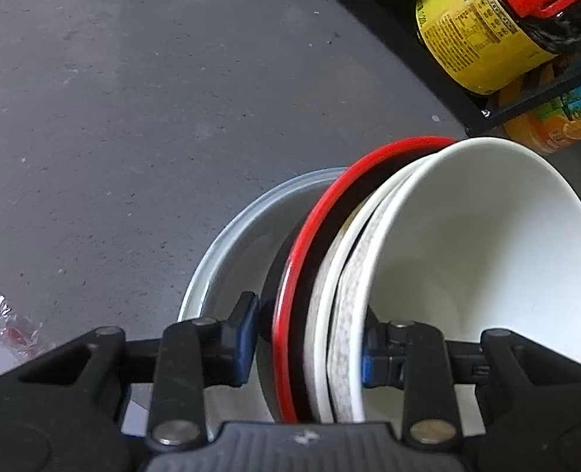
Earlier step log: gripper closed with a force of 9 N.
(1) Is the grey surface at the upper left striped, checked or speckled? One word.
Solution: Speckled
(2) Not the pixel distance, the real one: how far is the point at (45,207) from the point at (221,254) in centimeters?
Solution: 9.8 cm
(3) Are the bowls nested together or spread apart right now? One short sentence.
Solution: The bowls are nested together.
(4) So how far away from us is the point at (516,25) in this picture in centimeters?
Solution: 23.2 cm
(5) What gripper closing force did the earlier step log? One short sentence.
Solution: The gripper closed with a force of 9 N.
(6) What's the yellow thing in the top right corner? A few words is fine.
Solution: A yellow container with printed text
